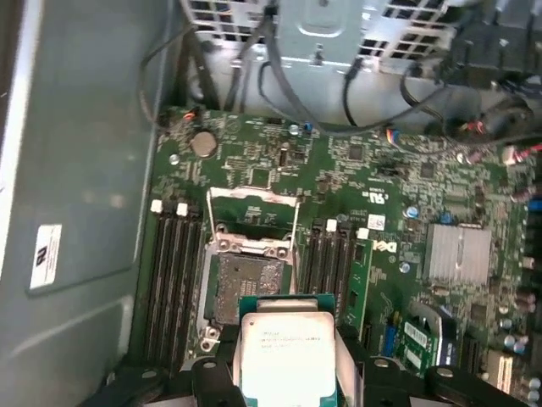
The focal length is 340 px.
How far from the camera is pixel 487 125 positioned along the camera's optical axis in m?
0.26

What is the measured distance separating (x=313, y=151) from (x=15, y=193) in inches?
7.89

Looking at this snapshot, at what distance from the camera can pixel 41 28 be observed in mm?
133

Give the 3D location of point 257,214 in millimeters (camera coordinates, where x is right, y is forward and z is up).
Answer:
(-9, 272, -6)

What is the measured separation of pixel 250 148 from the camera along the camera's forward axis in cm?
27.4

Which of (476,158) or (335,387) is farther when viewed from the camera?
(476,158)

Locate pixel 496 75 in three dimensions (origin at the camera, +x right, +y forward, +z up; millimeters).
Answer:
(140, 204, 81)

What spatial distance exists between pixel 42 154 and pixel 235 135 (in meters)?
0.15

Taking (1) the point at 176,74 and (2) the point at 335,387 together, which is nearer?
(2) the point at 335,387

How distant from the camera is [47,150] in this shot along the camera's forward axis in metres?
0.16

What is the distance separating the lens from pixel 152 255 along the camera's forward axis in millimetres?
270

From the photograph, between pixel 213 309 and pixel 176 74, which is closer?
pixel 213 309

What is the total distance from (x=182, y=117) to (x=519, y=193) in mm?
277

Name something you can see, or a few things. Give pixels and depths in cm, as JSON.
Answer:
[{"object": "cpu cover", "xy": [251, 243], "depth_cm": 26.1}, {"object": "case wall", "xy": [85, 170], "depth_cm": 19.0}]

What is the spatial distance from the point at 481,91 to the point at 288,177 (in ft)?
0.56

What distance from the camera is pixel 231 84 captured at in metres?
0.29

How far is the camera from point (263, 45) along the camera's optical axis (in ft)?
0.93

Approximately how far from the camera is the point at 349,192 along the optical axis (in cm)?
27.0
